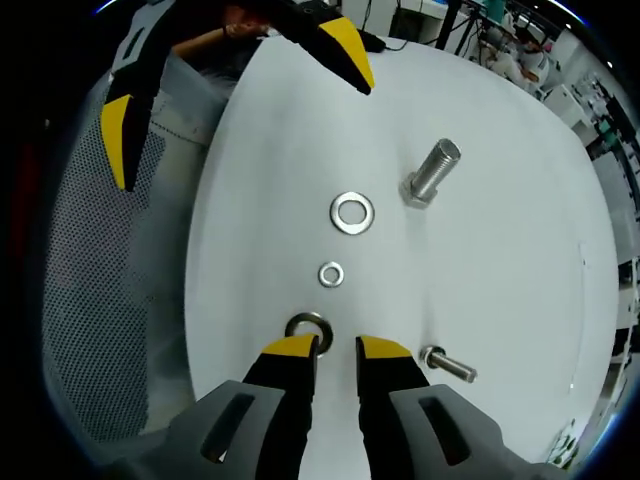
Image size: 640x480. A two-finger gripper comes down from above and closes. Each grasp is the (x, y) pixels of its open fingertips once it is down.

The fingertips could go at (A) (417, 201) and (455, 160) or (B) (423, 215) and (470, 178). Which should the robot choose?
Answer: A

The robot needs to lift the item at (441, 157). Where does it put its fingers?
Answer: [[400, 147], [462, 199]]

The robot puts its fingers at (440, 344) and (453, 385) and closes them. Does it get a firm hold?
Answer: Yes

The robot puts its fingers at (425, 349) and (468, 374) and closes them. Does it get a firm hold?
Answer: Yes

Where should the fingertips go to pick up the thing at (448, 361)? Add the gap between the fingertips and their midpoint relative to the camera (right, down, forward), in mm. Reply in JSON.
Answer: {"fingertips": [[427, 389], [466, 340]], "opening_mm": 43, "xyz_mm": [81, 82, 110]}

